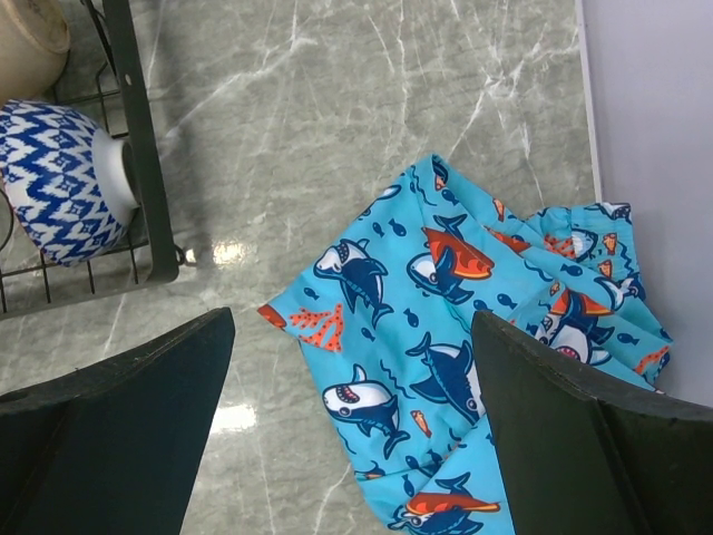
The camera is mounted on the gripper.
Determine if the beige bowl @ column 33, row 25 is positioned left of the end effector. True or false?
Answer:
true
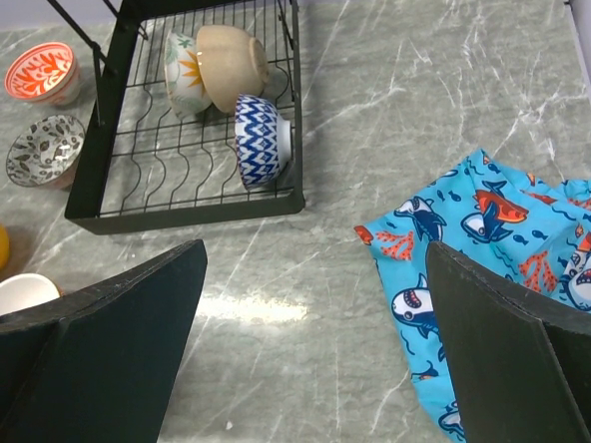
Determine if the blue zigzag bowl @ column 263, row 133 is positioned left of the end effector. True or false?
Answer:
true
